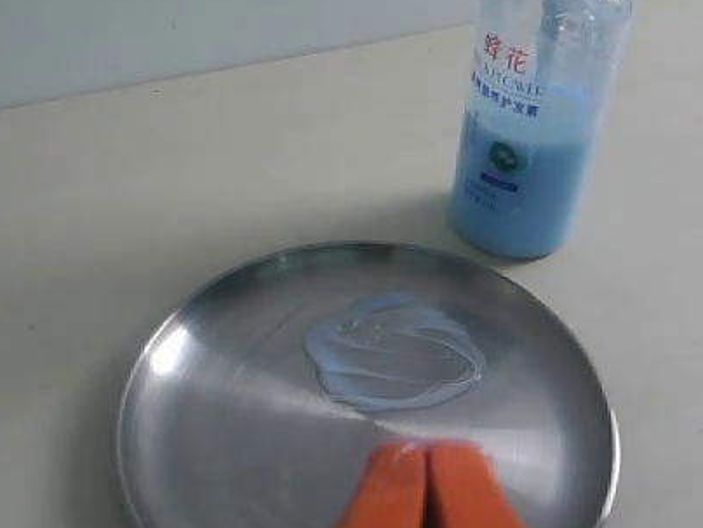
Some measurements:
Question: Camera distance of pixel 26,297?
Answer: 0.522 m.

Question: Find the real distance, not the image one, between pixel 279,281 and pixel 634,33.
Answer: 0.474 m.

Question: What depth does the camera see pixel 550,185 at?
Answer: 0.519 m.

Question: From the camera, how far is pixel 160,394?
Answer: 0.463 m.

Question: What's the distance from my viewpoint to pixel 279,281?
Answer: 0.527 m.

Question: Pixel 634,33 nearer to the lens than pixel 134,319?
Answer: Nope.

Question: Are the camera and pixel 446,21 separated by more than 0.33 m?
Answer: Yep.

